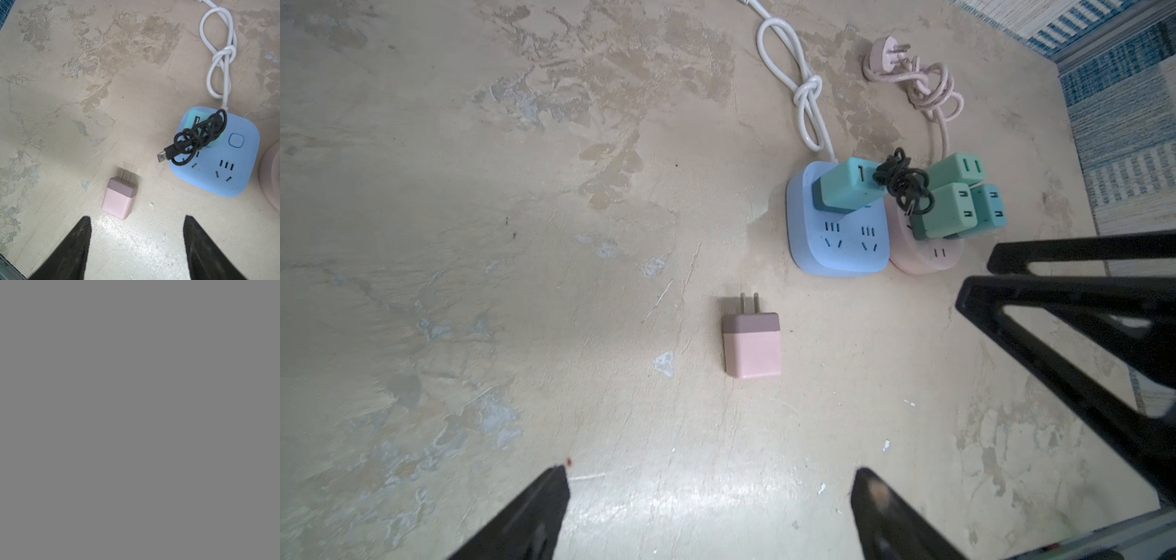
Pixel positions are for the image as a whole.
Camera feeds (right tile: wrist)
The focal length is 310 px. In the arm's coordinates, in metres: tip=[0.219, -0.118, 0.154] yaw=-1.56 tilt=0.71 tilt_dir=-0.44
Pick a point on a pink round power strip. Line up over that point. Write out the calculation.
Pink round power strip: at (930, 260)
Where the gripper would land: (636, 376)
Error right in the image ≈ 0.290 m
Error up in the image ≈ 0.095 m
Image right, in the arm's axes = (cos(yaw), sin(yaw)) = (cos(-1.56), sin(-1.56)) = (0.011, -1.000)
Image up, in the arm's axes = (-sin(yaw), cos(yaw)) = (1.000, 0.011)
Move = error right · image right + error up · image up = 0.290 · (0.011, -1.000) + 0.095 · (1.000, 0.011) = (0.098, -0.289) m
Goal = tip + move = (0.219, -0.118) + (0.098, -0.289) = (0.317, -0.407) m
Distance to move = √(0.098² + (-0.289)²) = 0.305 m
Lined up to begin with (within 0.02 m)? 0.305 ≥ 0.02, so no
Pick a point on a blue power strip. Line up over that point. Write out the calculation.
Blue power strip: at (838, 243)
Where the gripper would land: (636, 376)
Error right in the image ≈ 0.171 m
Error up in the image ≈ 0.101 m
Image right, in the arm's axes = (cos(yaw), sin(yaw)) = (cos(-1.56), sin(-1.56)) = (0.011, -1.000)
Image up, in the arm's axes = (-sin(yaw), cos(yaw)) = (1.000, 0.011)
Move = error right · image right + error up · image up = 0.171 · (0.011, -1.000) + 0.101 · (1.000, 0.011) = (0.103, -0.170) m
Goal = tip + move = (0.219, -0.118) + (0.103, -0.170) = (0.322, -0.288) m
Distance to move = √(0.103² + (-0.170)²) = 0.199 m
Lined up to begin with (within 0.02 m)? 0.199 ≥ 0.02, so no
